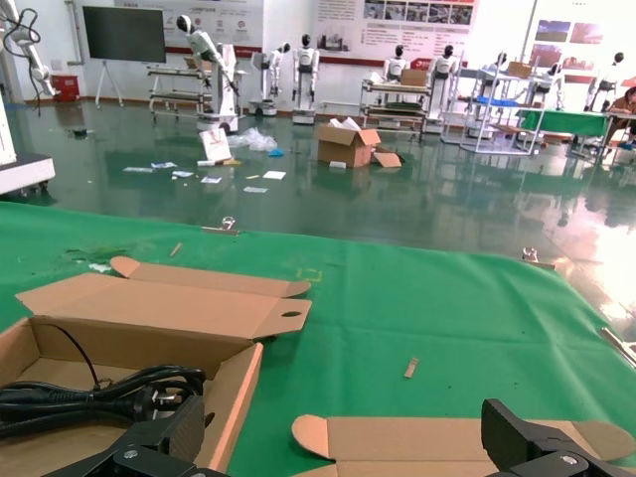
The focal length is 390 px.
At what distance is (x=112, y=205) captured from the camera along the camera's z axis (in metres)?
2.875

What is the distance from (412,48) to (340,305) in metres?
6.061

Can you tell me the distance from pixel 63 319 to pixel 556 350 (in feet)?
1.924

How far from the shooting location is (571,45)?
197.16 inches

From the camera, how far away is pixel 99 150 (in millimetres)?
4156

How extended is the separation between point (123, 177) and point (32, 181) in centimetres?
79.3

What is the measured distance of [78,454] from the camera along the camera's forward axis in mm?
314

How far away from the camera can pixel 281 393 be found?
0.401 m

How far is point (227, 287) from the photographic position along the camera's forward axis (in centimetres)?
57.5

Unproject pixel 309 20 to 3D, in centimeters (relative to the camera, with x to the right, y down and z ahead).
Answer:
(-15.7, -327.0, 572.5)

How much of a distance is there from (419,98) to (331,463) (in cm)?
601.7

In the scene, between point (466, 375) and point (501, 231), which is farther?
point (501, 231)

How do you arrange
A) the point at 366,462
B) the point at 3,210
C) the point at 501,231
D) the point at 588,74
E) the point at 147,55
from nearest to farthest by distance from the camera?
the point at 366,462
the point at 3,210
the point at 501,231
the point at 588,74
the point at 147,55

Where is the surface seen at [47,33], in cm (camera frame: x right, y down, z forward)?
(-391.4, -298.2, 552.2)

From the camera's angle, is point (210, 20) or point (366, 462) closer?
point (366, 462)

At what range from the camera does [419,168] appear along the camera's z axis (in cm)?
435.1

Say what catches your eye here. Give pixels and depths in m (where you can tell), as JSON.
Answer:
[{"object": "plain lid", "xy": [447, 437], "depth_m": 0.358}, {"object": "cord", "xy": [94, 393]}, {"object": "holed box", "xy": [150, 322], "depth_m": 0.407}]

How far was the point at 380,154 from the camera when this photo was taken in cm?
440.4
